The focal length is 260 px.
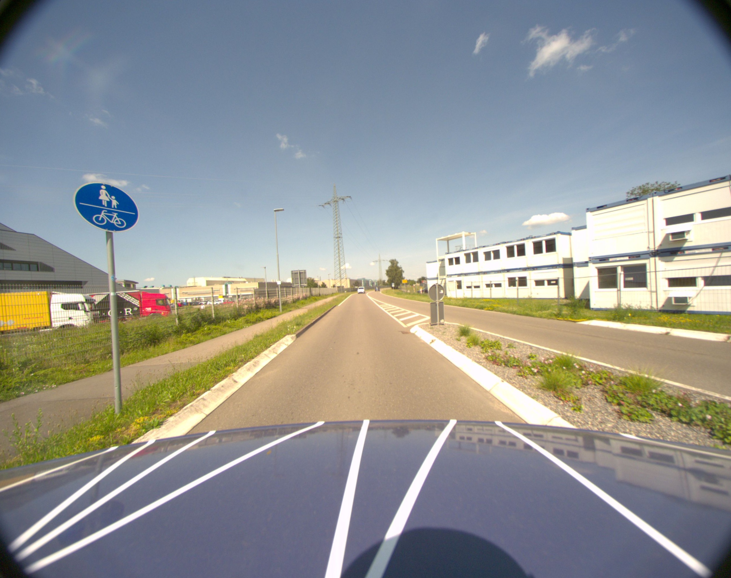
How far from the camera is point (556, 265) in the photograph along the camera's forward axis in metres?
21.3

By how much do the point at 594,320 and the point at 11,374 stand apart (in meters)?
15.5

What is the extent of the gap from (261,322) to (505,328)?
484 inches

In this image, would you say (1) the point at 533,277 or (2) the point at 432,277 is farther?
(2) the point at 432,277

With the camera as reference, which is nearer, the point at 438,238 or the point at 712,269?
the point at 712,269

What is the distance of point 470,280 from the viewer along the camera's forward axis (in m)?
28.6

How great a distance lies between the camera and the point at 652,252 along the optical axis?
12109 millimetres

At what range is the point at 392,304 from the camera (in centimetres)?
2272

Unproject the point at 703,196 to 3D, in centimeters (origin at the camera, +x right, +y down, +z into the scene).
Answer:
(1402, -397, 1069)

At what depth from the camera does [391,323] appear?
11253mm

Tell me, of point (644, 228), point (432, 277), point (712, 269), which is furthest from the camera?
point (432, 277)

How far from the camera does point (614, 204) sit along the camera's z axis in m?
13.1

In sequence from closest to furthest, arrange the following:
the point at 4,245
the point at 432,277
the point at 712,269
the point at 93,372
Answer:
the point at 93,372, the point at 712,269, the point at 432,277, the point at 4,245

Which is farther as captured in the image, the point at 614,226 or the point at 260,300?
the point at 260,300

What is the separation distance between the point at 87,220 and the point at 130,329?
738cm

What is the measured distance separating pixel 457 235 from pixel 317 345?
107 feet

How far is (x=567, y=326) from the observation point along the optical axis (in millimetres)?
9092

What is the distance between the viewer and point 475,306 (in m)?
15.9

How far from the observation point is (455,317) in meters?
12.7

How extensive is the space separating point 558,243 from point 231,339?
80.2ft

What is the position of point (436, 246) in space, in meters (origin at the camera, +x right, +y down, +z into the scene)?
(10.18, -6.60, 37.36)

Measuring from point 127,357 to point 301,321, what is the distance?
6.16 m

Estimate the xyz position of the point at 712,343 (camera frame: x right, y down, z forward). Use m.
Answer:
(8.00, 1.18, 5.94)
